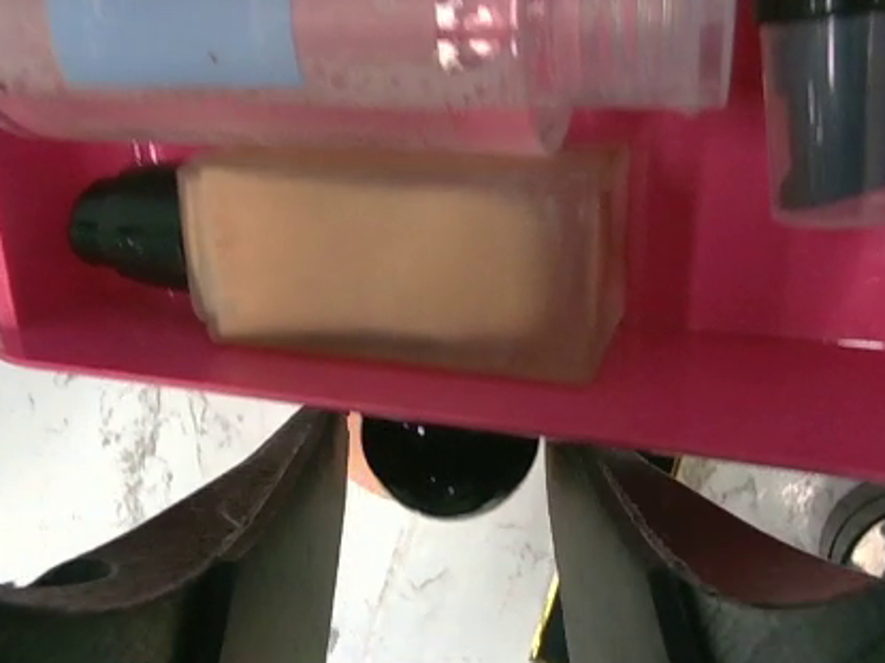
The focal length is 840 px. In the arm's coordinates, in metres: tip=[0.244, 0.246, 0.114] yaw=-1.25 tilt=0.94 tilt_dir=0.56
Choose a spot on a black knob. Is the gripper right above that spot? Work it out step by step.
Black knob: pixel (448, 474)
Going straight down, the gripper lands at: (445, 412)
Offset right in the image ≈ 0.004 m
Offset up in the image ≈ -0.010 m
Image right, in the arm's axes = (cos(yaw), sin(yaw)) = (cos(-1.25), sin(-1.25)) = (0.315, -0.949)
Image up, in the arm's axes = (-sin(yaw), cos(yaw)) = (0.949, 0.315)
Move = offset right × image right + offset up × image up = 0.004 × (0.315, -0.949) + (-0.010) × (0.949, 0.315) = (-0.008, -0.007) m
New position = tip + move = (0.244, 0.246) + (-0.008, -0.007) = (0.236, 0.239) m
Length of the move = √((-0.008)² + (-0.007)²) = 0.011 m
Lined up (within 0.02 m)? 0.011 < 0.02, so yes
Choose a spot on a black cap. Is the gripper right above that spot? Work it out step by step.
Black cap: pixel (126, 218)
Going straight down, the gripper lands at: (445, 412)
Offset right in the image ≈ -0.051 m
Offset up in the image ≈ 0.034 m
Image right, in the arm's axes = (cos(yaw), sin(yaw)) = (cos(-1.25), sin(-1.25)) = (0.315, -0.949)
Image up, in the arm's axes = (-sin(yaw), cos(yaw)) = (0.949, 0.315)
Move = offset right × image right + offset up × image up = -0.051 × (0.315, -0.949) + 0.034 × (0.949, 0.315) = (0.016, 0.059) m
New position = tip + move = (0.244, 0.246) + (0.016, 0.059) = (0.260, 0.305) m
Length of the move = √(0.016² + 0.059²) = 0.061 m
Lined up (within 0.02 m)? 0.061 ≥ 0.02, so no
